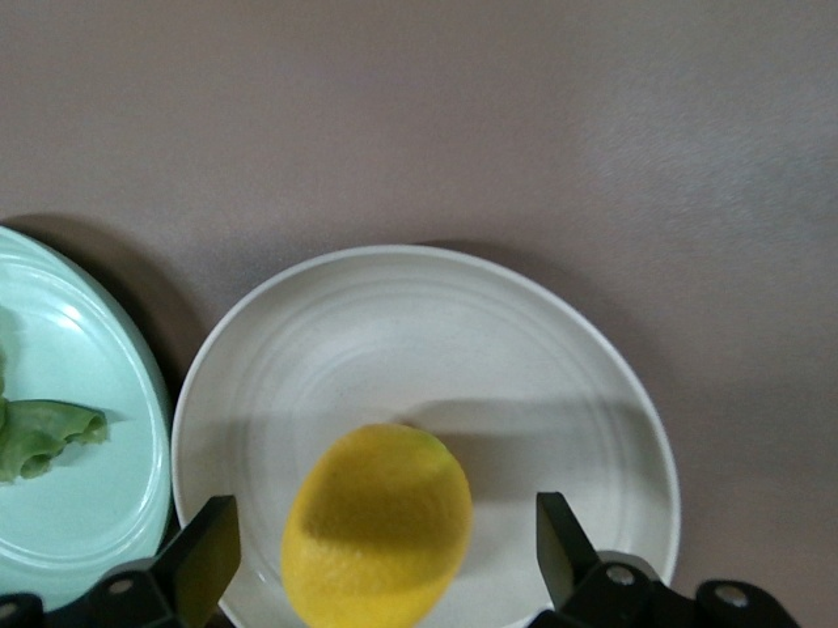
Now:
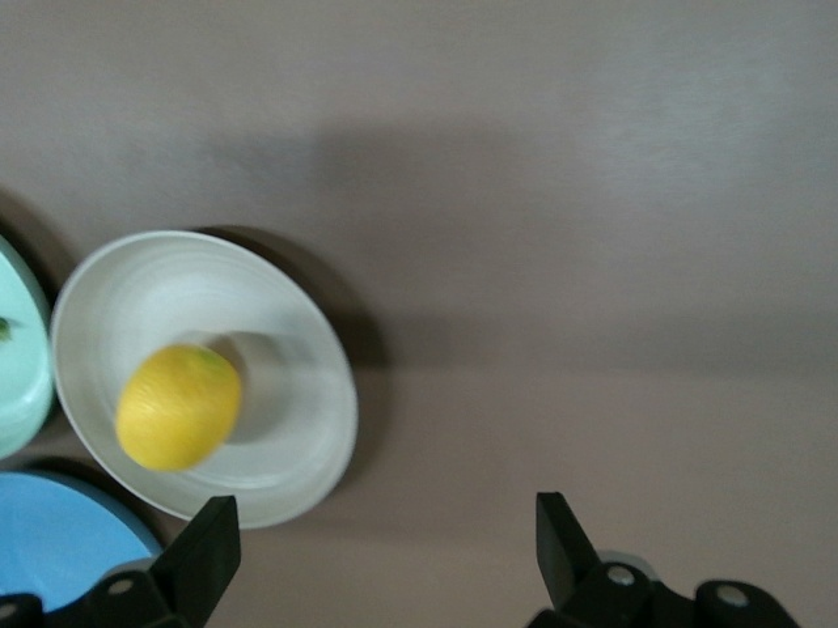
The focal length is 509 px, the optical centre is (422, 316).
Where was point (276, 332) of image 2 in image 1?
[513, 399]
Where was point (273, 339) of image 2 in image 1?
[507, 409]
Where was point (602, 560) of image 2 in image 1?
on the gripper
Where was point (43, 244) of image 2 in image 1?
[162, 302]
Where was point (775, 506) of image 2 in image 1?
out of view
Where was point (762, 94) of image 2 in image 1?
out of view
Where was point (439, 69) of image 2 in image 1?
out of view
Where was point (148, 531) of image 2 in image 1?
out of view
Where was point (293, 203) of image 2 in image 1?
[536, 197]
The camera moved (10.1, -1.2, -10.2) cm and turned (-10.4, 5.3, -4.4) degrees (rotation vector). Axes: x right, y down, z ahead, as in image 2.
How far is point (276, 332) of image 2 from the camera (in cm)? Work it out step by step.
Match in image 1: (513, 399)
Lens distortion: small
Corrected for the turn = (513, 399) rotated by (10.4, -5.3, 4.4) degrees = (461, 310)
Parallax in x = 461 − 276 = 185 px
Pixels from centre = 461 − 422 = 39 px
Depth = (focal length × move right − pixels from centre × move ahead) ÷ parallax = (509 × 10.1 − 39 × (-10.2)) ÷ 185 = (5140.9 − (-397.8)) ÷ 185 = 5538.7 ÷ 185 = 29.9 cm
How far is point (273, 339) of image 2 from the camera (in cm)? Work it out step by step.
Match in image 1: (507, 409)
Lens distortion: small
Corrected for the turn = (507, 409) rotated by (10.4, -5.3, 4.4) degrees = (454, 319)
Parallax in x = 454 − 273 = 181 px
Pixels from centre = 454 − 422 = 32 px
Depth = (focal length × move right − pixels from centre × move ahead) ÷ parallax = (509 × 10.1 − 32 × (-10.2)) ÷ 181 = (5140.9 − (-326.4)) ÷ 181 = 5467.3 ÷ 181 = 30.2 cm
